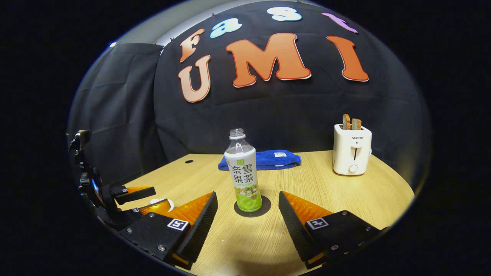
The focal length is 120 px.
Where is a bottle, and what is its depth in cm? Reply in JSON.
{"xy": [245, 176], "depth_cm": 21.6}
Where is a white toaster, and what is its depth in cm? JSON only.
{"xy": [352, 147], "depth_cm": 24.9}
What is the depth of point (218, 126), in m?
0.656
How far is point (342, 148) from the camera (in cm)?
28.0
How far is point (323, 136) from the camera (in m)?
0.472
